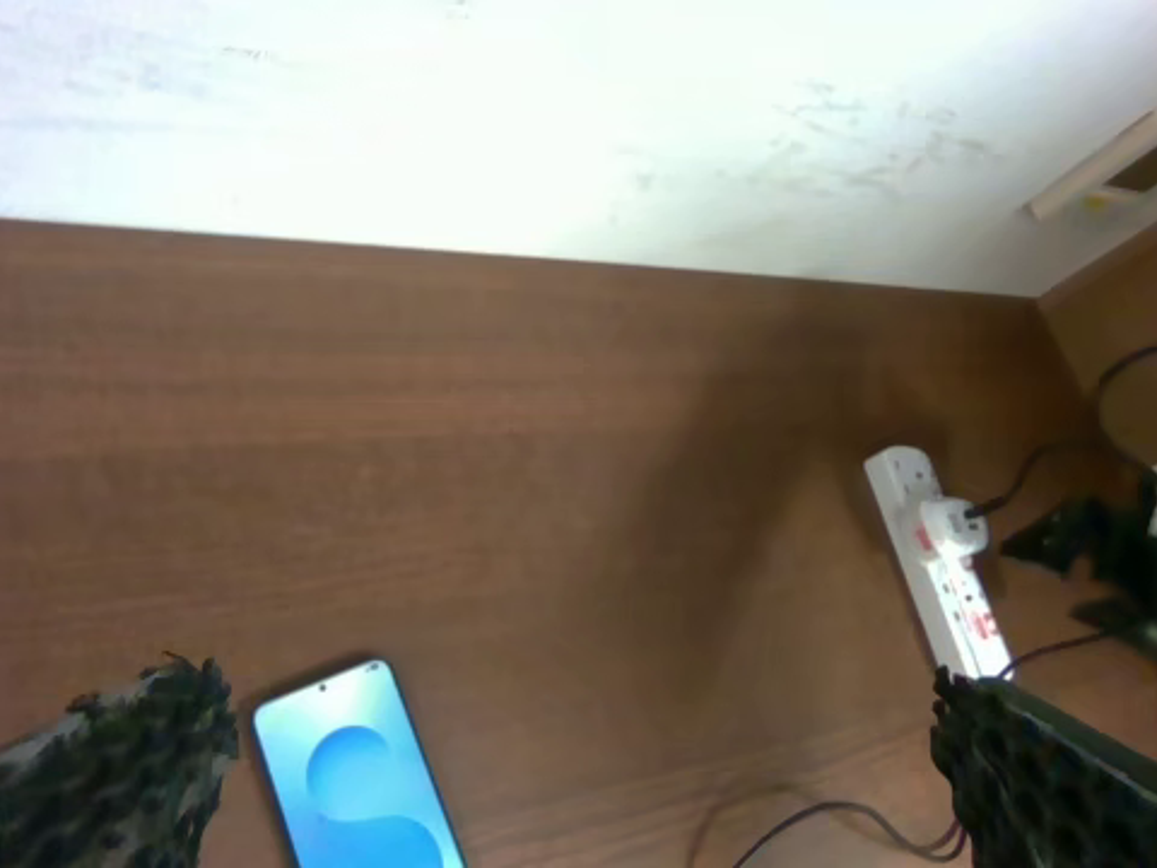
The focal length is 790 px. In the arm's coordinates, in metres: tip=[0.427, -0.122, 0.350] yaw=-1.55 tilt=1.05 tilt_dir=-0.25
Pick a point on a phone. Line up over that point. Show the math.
Phone: pixel (365, 818)
Where the gripper would land: (277, 841)
Offset right in the picture ≈ 0.039 m
Offset up in the picture ≈ 0.011 m
Picture right, in the arm's axes = (cos(yaw), sin(yaw)) = (cos(-1.55), sin(-1.55)) = (0.021, -1.000)
Picture up, in the arm's axes = (-sin(yaw), cos(yaw)) = (1.000, 0.021)
Move = offset right × picture right + offset up × picture up = 0.039 × (0.021, -1.000) + 0.011 × (1.000, 0.021) = (0.012, -0.039) m
New position = tip + move = (0.427, -0.122) + (0.012, -0.039) = (0.439, -0.161) m
Distance to move = √(0.012² + (-0.039)²) = 0.041 m
Already lined up (within 0.02 m)? 0.041 ≥ 0.02, so no
